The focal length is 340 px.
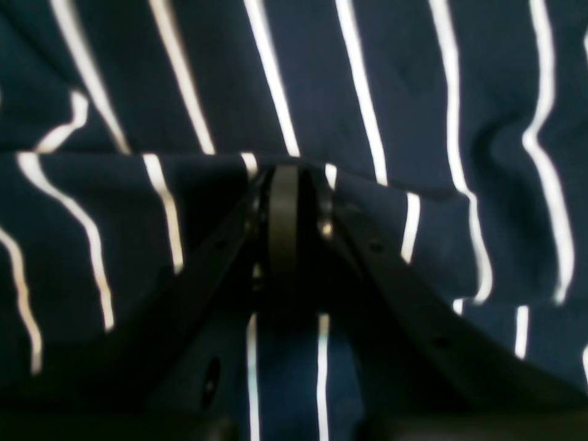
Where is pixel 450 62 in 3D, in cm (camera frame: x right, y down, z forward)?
(5.6, -5.7, 11.9)

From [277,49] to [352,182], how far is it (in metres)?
0.053

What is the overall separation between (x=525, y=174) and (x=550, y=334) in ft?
0.233

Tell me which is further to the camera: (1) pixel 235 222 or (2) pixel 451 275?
(2) pixel 451 275

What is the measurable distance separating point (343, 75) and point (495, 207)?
79 mm

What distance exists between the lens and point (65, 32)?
0.108 meters

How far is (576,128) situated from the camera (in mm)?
128

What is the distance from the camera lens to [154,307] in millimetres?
65

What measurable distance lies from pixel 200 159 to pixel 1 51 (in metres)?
0.072

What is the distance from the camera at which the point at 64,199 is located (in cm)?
11.4

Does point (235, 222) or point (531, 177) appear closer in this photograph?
point (235, 222)

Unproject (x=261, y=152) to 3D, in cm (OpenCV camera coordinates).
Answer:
(-1.2, -2.5, 12.2)

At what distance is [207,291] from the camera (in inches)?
2.68

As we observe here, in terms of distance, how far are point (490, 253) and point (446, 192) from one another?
0.105 feet

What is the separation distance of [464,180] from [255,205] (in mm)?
84

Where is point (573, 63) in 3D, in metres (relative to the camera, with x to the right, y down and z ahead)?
(0.103, -0.058, 0.121)

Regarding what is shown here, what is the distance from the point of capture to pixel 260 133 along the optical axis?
0.398 feet

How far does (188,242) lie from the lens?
0.121 meters

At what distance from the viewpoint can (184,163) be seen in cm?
11.6

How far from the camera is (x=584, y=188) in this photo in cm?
13.1
